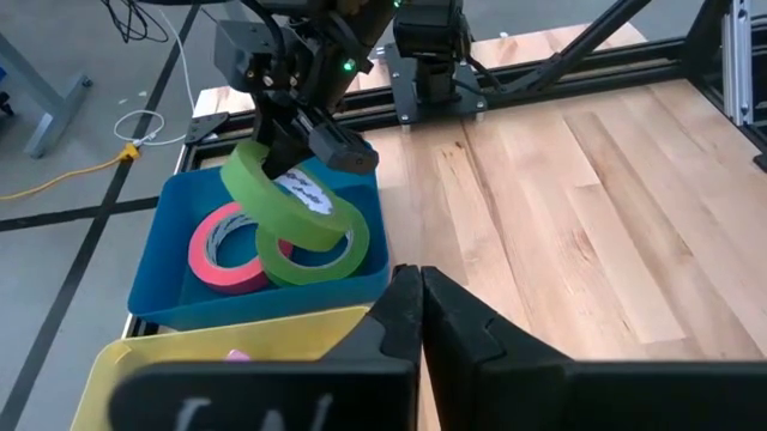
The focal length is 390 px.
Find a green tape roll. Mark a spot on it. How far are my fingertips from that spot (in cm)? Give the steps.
Where the fingertips would meet: pixel (422, 287), depth ≈ 11.0 cm
Green tape roll: pixel (300, 216), depth ≈ 31.4 cm
Forward = object depth - fingertip depth = 31.4 - 11.0 = 20.4 cm
Right of the fingertips ≈ -8.0 cm
Down from the fingertips ≈ -2.2 cm
Total distance = √(forward² + right² + down²) = √(20.4² + (-8.0)² + (-2.2)²) = 22.0 cm
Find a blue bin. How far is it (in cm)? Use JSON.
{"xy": [195, 195], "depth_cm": 47.7}
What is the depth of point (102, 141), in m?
2.06
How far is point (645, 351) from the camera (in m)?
0.34
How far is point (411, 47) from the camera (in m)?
0.47
